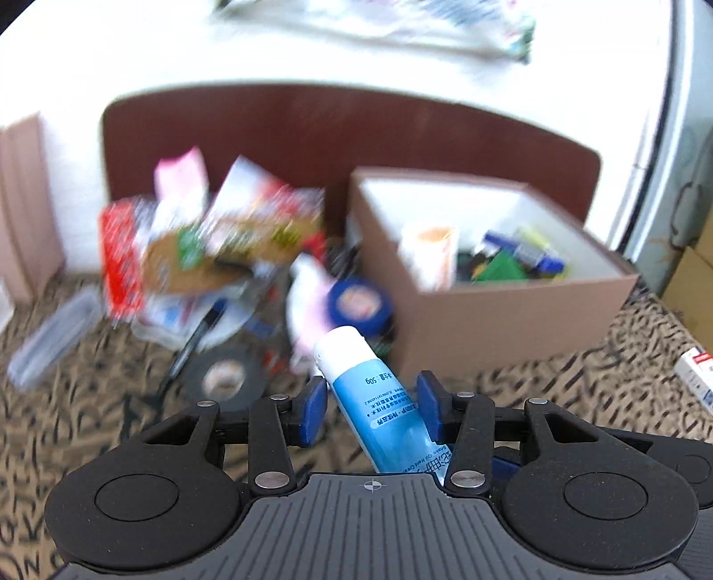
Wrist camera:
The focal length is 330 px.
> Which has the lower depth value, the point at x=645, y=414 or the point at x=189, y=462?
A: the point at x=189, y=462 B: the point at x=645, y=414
A: the point at x=189, y=462
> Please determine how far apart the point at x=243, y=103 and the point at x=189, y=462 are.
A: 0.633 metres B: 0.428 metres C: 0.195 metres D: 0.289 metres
B: 0.428 metres
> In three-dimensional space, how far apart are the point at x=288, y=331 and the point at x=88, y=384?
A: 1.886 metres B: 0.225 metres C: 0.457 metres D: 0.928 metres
B: 0.225 metres
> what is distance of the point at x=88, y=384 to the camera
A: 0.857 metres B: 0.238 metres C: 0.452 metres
B: 0.238 metres
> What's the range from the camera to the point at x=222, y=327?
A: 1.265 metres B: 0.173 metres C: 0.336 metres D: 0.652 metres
C: 0.336 metres
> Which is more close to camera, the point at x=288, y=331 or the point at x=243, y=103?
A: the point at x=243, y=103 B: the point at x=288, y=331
B: the point at x=288, y=331
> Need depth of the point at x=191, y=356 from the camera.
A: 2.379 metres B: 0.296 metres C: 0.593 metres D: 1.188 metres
B: 0.296 metres
